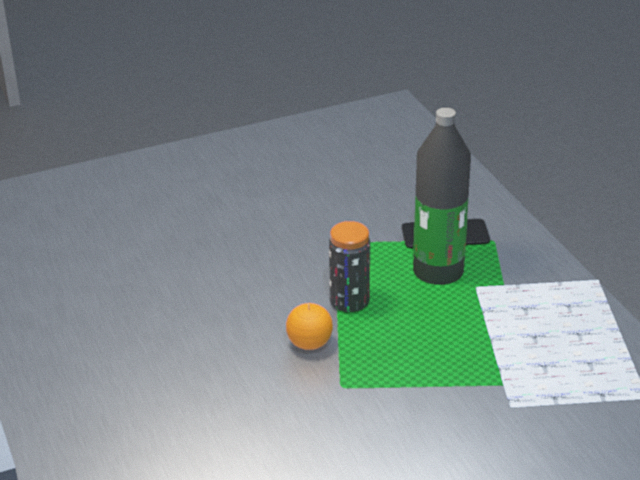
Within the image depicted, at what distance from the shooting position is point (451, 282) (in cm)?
220.9

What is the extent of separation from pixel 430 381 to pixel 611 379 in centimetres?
27.9

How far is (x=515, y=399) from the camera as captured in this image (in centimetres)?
197.2

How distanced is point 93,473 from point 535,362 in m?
0.701

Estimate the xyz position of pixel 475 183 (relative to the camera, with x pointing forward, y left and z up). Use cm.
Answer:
(246.3, -29.4, 10.7)

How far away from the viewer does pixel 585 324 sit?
6.940 feet

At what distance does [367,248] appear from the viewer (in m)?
2.085

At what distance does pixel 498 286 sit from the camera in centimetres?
220.1

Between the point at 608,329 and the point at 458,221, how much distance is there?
298 mm

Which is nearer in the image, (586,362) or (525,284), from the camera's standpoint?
(586,362)

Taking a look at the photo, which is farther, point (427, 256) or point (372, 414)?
point (427, 256)

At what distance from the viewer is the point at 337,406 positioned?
6.451 feet

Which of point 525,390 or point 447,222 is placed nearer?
point 525,390

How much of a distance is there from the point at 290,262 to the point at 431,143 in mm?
355

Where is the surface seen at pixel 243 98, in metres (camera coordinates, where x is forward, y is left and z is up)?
(4.676, 0.275, 0.509)

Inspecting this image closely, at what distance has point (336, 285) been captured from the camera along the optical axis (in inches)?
83.45

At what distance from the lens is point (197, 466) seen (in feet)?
6.129

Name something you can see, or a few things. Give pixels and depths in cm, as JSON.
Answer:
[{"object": "bottle", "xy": [441, 203], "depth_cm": 211.0}]
